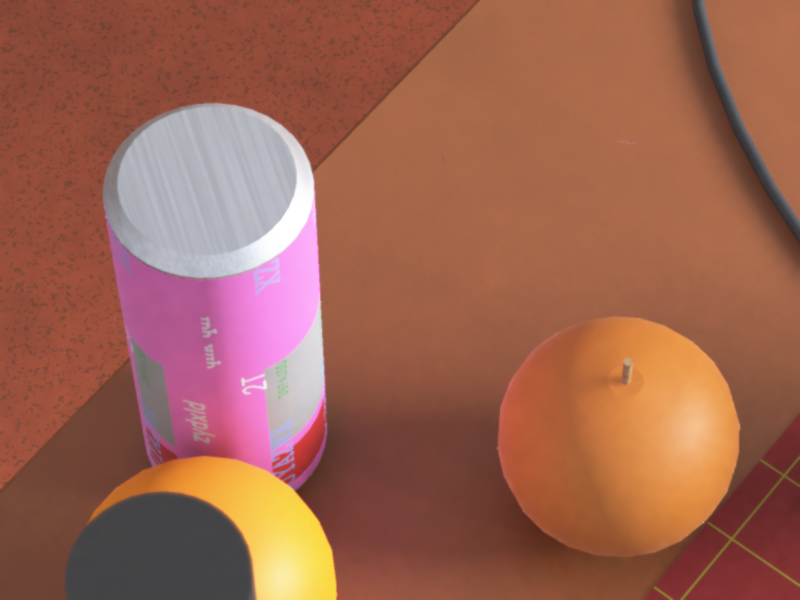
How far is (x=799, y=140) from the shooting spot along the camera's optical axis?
83.7cm

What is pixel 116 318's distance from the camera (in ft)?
6.206

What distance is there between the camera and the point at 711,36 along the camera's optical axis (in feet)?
2.800

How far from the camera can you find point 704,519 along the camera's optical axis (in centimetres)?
73.6

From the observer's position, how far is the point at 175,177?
668 millimetres

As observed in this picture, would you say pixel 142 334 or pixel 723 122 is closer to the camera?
pixel 142 334

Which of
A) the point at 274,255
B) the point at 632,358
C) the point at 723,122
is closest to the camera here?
the point at 274,255

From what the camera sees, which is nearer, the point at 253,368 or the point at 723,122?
the point at 253,368

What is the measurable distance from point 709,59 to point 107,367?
1073 mm

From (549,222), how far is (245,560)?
1.333ft

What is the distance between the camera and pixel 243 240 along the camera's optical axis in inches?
25.90

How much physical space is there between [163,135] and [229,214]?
0.030 m

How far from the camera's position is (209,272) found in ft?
2.155

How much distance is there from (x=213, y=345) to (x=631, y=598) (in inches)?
5.96

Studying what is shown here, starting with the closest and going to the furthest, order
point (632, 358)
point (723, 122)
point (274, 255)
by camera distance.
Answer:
1. point (274, 255)
2. point (632, 358)
3. point (723, 122)

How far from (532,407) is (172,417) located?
9.8cm

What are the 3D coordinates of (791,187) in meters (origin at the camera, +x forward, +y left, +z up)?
(0.827, -0.121, 0.035)

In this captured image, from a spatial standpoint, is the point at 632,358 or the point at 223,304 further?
the point at 632,358

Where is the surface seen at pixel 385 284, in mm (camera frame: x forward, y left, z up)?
(809, 4, 5)

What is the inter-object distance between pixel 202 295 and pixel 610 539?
0.140 metres

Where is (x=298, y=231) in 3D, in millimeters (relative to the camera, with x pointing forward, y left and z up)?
(664, 25, 17)

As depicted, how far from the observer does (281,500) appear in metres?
0.707

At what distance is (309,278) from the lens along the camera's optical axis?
689mm
